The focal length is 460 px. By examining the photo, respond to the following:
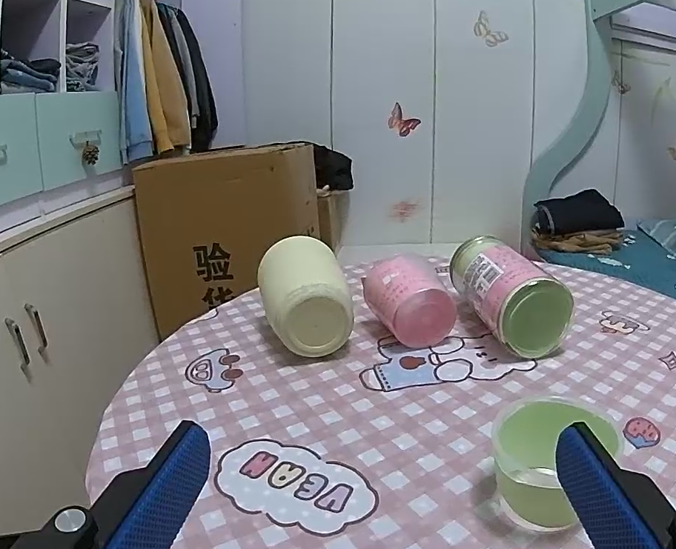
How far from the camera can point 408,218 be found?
1.814 metres

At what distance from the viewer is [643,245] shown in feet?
4.970

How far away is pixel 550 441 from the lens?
0.705ft

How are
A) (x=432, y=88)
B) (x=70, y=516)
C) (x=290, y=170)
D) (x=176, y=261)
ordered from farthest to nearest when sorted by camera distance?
1. (x=432, y=88)
2. (x=176, y=261)
3. (x=290, y=170)
4. (x=70, y=516)

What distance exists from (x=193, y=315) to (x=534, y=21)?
1.636m

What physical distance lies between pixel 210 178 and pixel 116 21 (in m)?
0.653

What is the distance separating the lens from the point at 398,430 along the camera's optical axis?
10.65 inches

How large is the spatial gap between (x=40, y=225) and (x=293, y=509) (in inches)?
34.04

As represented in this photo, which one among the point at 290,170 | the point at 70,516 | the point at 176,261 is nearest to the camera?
the point at 70,516

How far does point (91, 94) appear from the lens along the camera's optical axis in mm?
1045

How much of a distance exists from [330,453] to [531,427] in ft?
0.384

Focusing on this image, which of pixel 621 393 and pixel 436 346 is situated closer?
pixel 621 393

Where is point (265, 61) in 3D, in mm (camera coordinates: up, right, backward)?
(843, -299, -1652)

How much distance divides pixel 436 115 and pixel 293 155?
79.0 centimetres

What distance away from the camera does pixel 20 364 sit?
2.335 feet

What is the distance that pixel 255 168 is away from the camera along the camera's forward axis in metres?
1.067

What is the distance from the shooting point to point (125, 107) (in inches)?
46.32

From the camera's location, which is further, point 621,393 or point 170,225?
point 170,225

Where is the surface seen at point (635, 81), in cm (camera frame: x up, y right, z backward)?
(83.9, 121.4, -148.4)

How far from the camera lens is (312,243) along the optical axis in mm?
417

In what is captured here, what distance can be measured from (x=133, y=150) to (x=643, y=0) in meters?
1.646

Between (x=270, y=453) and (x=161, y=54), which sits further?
(x=161, y=54)

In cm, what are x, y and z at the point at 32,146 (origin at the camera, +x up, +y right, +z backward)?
(30.2, -71.2, -85.3)
